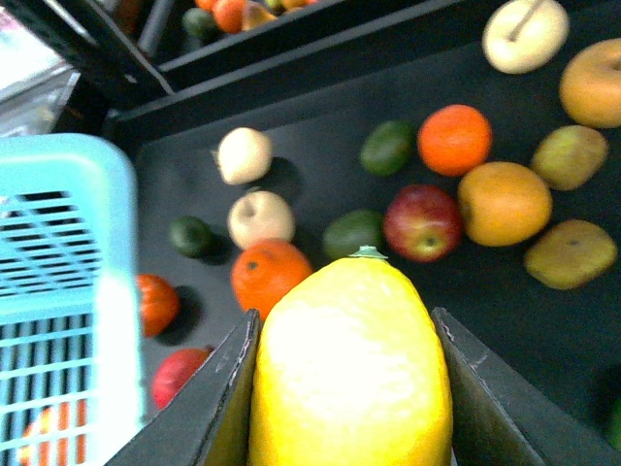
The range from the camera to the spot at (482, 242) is 0.397 m.
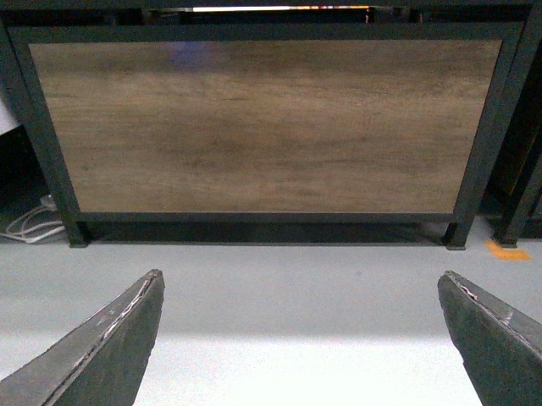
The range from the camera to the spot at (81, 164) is 0.835 m.
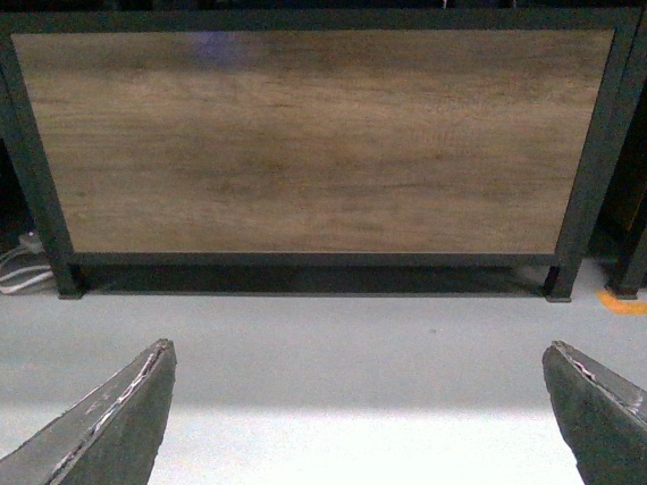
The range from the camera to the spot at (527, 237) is 0.870 m.
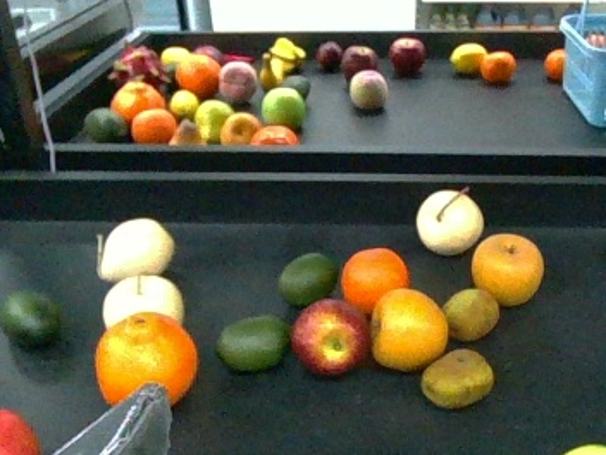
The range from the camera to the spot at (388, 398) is 0.677 m.
